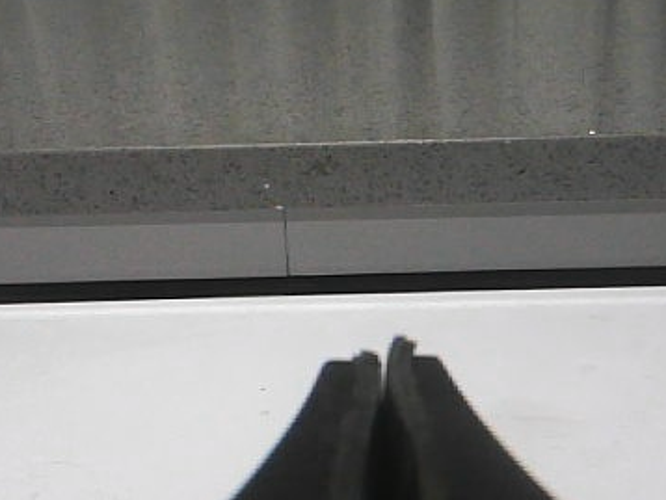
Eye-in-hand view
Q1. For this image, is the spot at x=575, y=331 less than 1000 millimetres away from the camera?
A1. Yes

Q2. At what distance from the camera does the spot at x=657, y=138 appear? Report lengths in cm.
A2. 48.7 centimetres

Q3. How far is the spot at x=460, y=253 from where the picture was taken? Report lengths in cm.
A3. 54.1 centimetres

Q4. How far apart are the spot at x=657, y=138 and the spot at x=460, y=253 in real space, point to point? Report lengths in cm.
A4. 13.0 centimetres

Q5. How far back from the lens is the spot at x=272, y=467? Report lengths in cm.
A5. 9.2 centimetres

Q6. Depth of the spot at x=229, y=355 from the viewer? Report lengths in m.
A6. 0.491 metres

